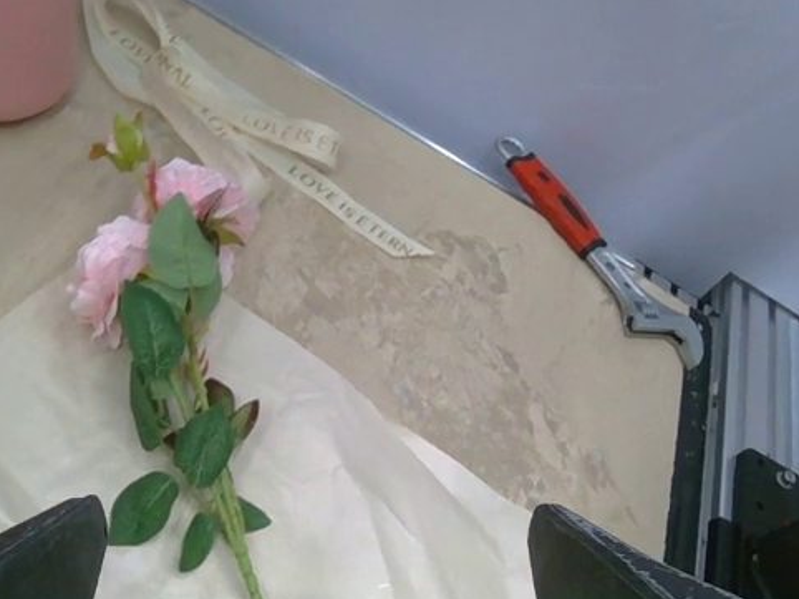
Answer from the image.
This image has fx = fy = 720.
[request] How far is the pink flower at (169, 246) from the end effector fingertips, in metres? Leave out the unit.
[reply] 0.260
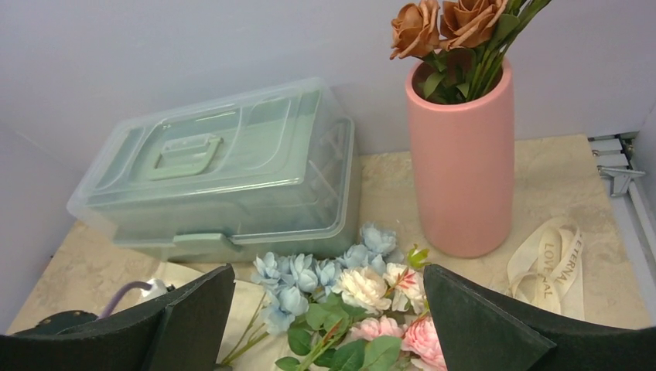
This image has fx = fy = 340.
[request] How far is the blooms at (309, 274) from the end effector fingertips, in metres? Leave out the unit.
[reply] 0.341
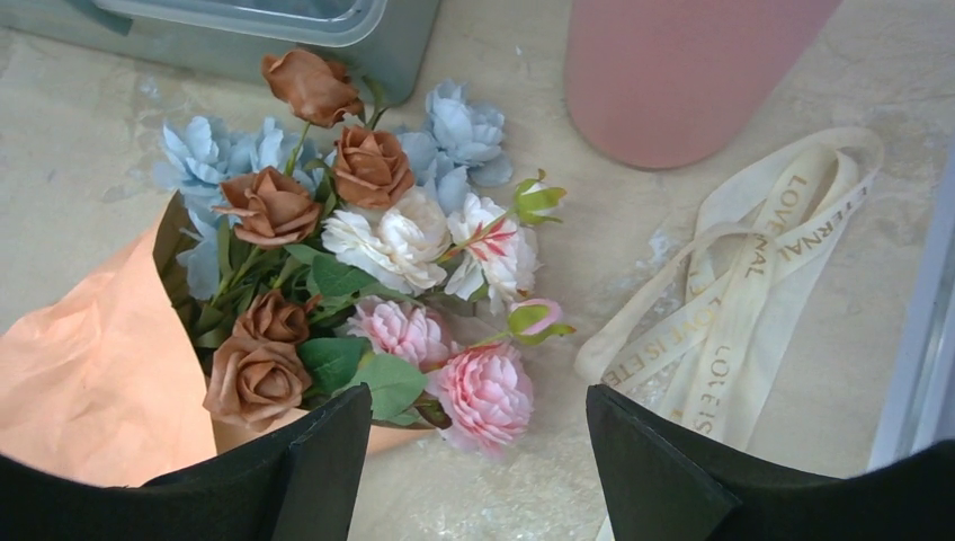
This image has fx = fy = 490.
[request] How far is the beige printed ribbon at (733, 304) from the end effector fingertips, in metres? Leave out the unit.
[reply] 0.231
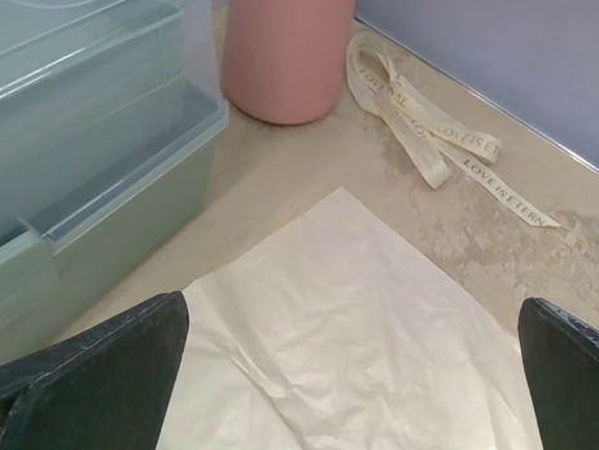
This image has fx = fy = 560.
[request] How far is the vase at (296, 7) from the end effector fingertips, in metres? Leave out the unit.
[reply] 0.395
